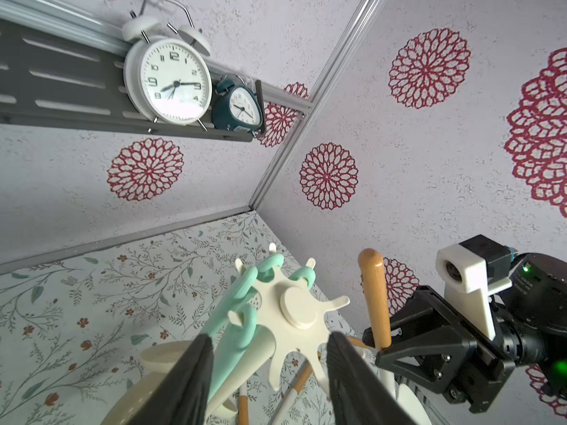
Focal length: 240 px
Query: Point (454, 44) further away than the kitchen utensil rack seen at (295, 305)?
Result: Yes.
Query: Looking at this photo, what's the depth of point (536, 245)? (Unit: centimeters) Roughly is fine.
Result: It's 54 centimeters away.
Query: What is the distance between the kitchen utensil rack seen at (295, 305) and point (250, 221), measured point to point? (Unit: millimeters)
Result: The distance is about 718 millimeters.
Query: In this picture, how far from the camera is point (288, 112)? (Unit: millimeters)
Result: That's 718 millimeters.
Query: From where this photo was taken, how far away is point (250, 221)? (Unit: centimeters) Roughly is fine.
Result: Estimated at 86 centimeters.
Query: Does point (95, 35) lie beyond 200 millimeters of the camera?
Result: Yes.
